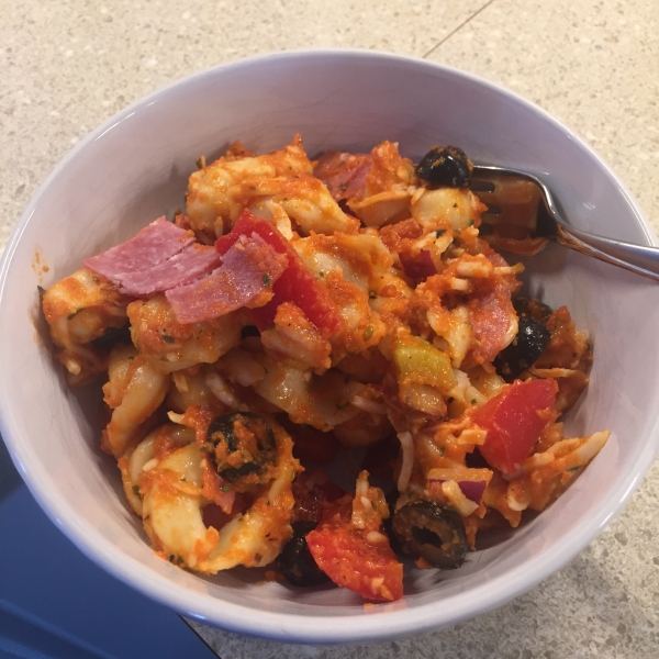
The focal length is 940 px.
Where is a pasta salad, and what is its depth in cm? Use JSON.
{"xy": [323, 368], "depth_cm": 20.1}
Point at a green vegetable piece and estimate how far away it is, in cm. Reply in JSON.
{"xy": [423, 365], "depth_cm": 19.8}
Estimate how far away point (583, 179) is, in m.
0.215
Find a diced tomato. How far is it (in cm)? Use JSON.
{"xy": [288, 281], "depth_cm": 19.7}
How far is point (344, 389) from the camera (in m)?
0.210
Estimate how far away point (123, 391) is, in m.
0.202
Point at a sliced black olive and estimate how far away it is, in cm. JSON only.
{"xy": [431, 534], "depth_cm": 18.7}
